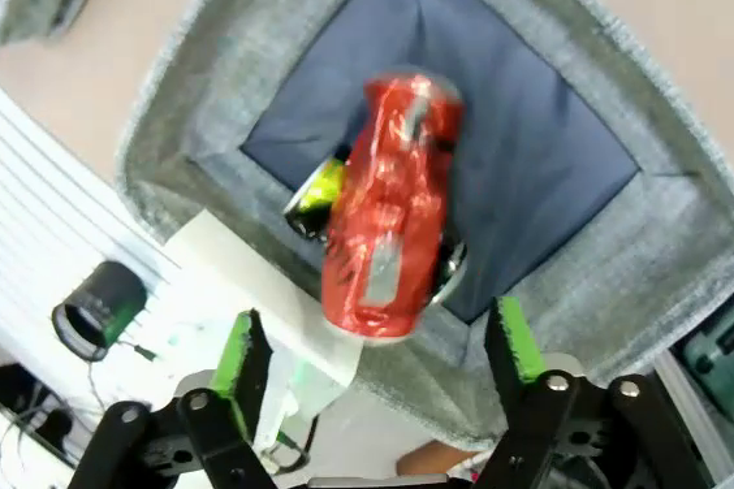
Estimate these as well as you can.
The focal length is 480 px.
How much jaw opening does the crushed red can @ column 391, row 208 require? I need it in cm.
5.2 centimetres
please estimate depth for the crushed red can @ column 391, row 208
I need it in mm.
211 millimetres
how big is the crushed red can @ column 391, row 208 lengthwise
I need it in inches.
4.9 inches
